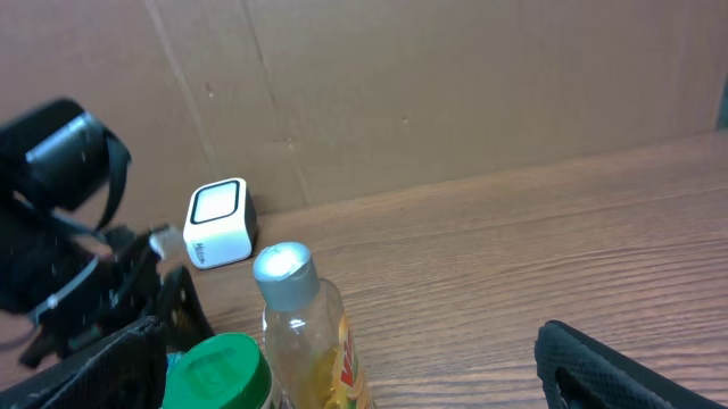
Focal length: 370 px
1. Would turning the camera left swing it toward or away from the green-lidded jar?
toward
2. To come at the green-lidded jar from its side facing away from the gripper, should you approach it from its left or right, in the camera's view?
left
